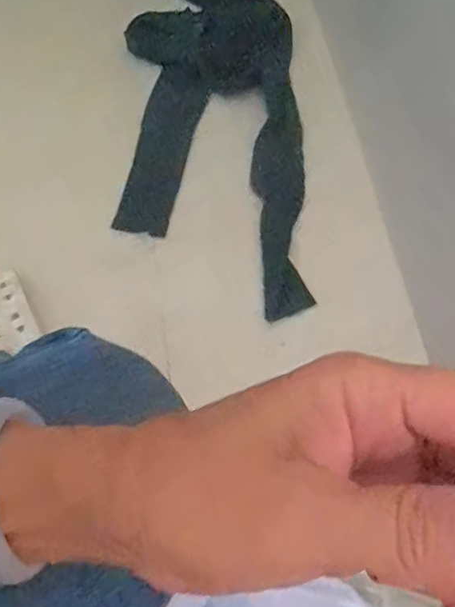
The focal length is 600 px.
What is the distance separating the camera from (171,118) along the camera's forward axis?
82.5 cm

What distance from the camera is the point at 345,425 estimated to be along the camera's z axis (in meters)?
0.168

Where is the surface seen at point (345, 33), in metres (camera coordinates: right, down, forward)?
(0.187, -0.427, 0.918)

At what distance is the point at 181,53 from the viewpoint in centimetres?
83.9

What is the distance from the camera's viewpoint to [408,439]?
0.556 ft

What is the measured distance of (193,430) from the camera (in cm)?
17.6

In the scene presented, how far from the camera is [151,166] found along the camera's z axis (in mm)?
792

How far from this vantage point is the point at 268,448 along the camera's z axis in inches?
6.54

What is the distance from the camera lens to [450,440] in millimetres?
165

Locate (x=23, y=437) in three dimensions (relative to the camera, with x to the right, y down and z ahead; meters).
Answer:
(-0.067, 0.043, 0.203)

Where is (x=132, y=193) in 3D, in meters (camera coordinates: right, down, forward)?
(-0.120, -0.140, 0.753)

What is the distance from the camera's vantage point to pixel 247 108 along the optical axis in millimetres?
834
